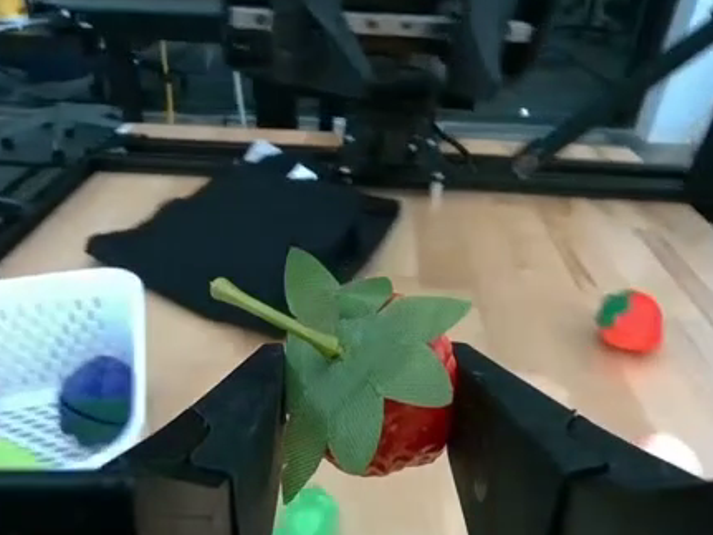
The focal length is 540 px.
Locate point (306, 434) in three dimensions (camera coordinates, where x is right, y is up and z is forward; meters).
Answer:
(-0.008, -0.027, 0.087)

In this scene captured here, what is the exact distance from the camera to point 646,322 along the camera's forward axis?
40.0cm

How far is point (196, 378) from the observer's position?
1.191 feet

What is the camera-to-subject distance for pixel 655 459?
6.6cm

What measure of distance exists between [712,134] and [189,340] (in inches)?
23.21

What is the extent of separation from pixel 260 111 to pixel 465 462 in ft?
3.056

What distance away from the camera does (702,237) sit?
22.91 inches

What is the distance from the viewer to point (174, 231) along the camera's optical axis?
50.0 centimetres

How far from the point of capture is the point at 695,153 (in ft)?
2.064

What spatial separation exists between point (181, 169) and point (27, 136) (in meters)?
2.797

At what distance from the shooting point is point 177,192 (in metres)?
0.595

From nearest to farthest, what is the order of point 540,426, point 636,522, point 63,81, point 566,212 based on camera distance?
point 636,522 → point 540,426 → point 566,212 → point 63,81

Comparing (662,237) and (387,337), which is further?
(662,237)

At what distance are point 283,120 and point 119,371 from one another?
0.723 metres

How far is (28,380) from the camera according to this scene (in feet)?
1.086

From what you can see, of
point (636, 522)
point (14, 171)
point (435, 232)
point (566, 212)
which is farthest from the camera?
point (14, 171)

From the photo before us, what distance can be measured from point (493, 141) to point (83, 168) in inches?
19.98

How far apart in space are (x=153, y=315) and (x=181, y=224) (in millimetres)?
123

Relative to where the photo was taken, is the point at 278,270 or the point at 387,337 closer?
the point at 387,337

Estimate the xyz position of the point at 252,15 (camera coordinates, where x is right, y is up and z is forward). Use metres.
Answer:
(-0.055, 0.132, 0.279)

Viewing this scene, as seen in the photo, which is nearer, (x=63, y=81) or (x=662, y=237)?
(x=662, y=237)

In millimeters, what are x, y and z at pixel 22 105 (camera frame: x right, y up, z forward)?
(-1933, 939, 2954)

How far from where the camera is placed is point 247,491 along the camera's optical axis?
67 millimetres
